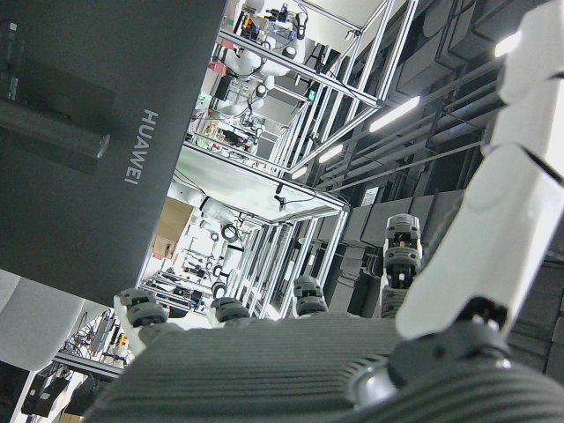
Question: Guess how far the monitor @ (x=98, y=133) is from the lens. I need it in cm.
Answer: approximately 49.6 cm

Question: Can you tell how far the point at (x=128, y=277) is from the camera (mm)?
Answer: approximately 629 mm

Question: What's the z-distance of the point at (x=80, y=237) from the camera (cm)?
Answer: approximately 60.4 cm

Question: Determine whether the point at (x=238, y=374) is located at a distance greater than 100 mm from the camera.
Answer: no

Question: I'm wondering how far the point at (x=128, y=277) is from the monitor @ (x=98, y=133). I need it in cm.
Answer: approximately 23.6 cm

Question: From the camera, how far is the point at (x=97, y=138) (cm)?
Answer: approximately 49.3 cm

